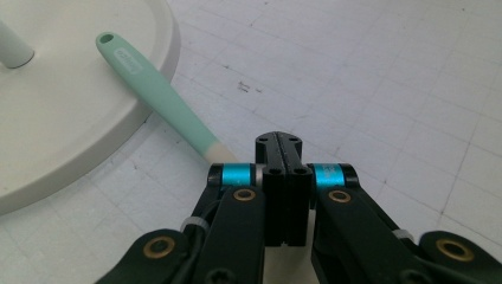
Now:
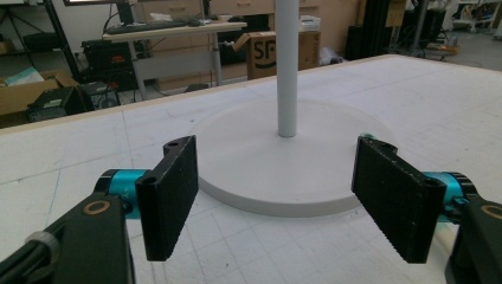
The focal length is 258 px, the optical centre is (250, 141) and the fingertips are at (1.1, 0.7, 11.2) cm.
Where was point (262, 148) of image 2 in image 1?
out of view
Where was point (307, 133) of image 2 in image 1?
[52, 49]
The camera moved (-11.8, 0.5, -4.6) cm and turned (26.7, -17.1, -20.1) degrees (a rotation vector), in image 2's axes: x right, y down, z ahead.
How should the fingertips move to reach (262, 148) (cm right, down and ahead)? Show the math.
Match in image 1: out of view, so can't triangulate
Estimated depth ≈ 24.1 cm
Right of the camera = (x - centre x) * depth / focal length = (262 - 250) * 24.1 / 258 = 1.1 cm
Down from the camera = (y - centre y) * depth / focal length = (148 - 141) * 24.1 / 258 = 0.7 cm
Offset = (right, down, depth) - fingertips = (1.1, 0.7, 24.1) - (1.1, 0.7, 11.2) = (0.0, 0.0, 12.9) cm
Between the fingers? no
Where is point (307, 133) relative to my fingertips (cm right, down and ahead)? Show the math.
Match in image 1: (52, 49)
Lens distortion: small
Without the rotation = (52, 49) rotated by (-26.7, 17.1, 20.1) degrees = (178, 138)
Disparity in x = 178 - 307 = -129 px
Pixels from centre = 178 - 250 = -72 px
Depth = (focal length * move right - pixels from centre * move ahead) / disparity = (258 * (-11.8) - (-72) * (-4.6)) / (-129) = (-3044.4 - 331.2) / (-129) = -3375.6 / (-129) = 26.2 cm
Right of the camera = (x - centre x) * depth / focal length = (307 - 250) * 26.2 / 258 = 5.8 cm
Down from the camera = (y - centre y) * depth / focal length = (133 - 141) * 26.2 / 258 = -0.8 cm
Offset = (right, down, depth) - fingertips = (5.8, -0.8, 26.2) - (1.1, 0.7, 11.2) = (4.7, -1.5, 15.0) cm
Between the fingers? no
